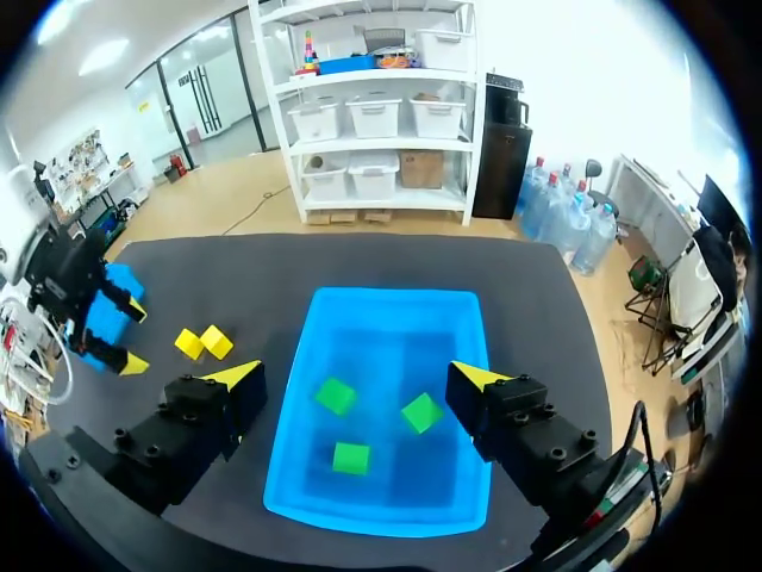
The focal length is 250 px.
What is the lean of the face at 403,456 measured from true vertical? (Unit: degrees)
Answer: 90
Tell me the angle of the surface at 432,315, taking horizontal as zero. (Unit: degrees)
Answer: 90
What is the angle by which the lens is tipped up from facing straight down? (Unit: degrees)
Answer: 39
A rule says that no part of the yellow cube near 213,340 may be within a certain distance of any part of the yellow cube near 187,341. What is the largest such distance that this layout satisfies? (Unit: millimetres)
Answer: 12
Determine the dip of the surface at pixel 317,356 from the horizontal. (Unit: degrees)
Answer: 88
